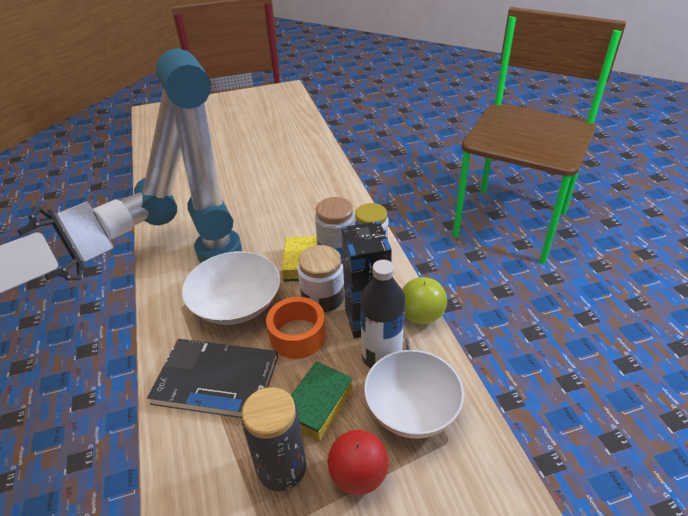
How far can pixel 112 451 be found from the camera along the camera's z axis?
1655mm

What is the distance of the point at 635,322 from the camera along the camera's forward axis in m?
1.970

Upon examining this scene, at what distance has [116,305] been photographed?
6.966 ft

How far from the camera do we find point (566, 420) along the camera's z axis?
1.683 metres

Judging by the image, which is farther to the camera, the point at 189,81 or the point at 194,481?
the point at 189,81

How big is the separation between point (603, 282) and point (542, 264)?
0.239 meters

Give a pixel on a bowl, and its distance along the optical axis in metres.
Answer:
[231, 287], 1.027 metres

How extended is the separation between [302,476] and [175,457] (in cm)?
19.2

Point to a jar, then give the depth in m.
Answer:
(322, 276), 0.915 m

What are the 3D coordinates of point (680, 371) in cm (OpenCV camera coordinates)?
(113.8, 38.2, 180.4)

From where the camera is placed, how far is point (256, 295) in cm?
101.0

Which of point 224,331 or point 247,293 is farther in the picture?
point 247,293

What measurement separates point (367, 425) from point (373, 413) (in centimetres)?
5.5

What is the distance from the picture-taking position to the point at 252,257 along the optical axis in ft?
3.365

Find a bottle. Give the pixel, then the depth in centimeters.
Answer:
[381,315], 78.5 centimeters

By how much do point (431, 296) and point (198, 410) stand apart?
0.419 m

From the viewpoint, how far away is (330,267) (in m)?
0.918

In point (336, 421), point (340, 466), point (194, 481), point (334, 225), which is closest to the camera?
point (340, 466)

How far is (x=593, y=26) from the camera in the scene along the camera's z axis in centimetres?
195.0

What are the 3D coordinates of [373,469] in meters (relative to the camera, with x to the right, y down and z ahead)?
(0.038, 0.272, 0.687)

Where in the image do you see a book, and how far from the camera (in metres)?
(211, 377), 0.858 metres
